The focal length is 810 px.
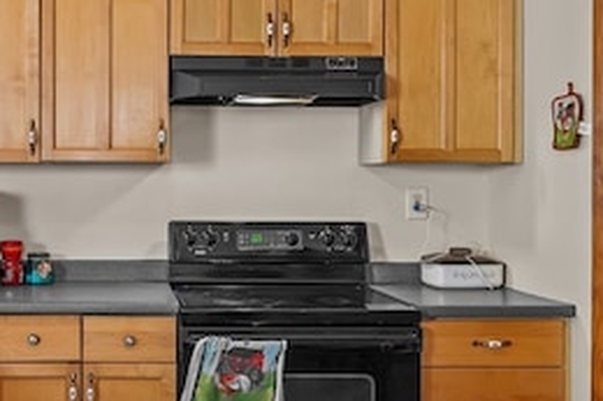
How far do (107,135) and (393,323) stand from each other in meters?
1.13

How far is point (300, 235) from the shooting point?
3.20 meters

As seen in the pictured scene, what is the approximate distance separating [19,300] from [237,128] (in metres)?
1.12

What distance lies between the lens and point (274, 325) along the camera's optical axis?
2.58 m

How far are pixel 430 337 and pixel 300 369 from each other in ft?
1.43

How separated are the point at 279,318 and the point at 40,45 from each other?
1.23m

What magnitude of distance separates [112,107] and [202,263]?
0.72 meters

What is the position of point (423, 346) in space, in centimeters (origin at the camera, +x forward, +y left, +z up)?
(271, -37, -46)

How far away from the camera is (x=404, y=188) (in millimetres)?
3352

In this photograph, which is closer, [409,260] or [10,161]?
[10,161]

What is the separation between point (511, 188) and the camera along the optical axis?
3215 mm

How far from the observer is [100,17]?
275cm

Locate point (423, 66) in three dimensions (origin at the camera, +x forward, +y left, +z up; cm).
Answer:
(301, -41, 48)

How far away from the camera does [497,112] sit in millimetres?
3082

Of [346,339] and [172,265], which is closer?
[346,339]

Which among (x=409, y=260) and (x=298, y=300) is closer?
(x=298, y=300)

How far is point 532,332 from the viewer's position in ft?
9.19

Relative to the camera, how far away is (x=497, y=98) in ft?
10.1

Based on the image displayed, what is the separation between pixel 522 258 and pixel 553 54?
28.7 inches

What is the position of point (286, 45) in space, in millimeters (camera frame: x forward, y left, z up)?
(2892, 61, 547)

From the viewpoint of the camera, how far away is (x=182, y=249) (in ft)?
10.2
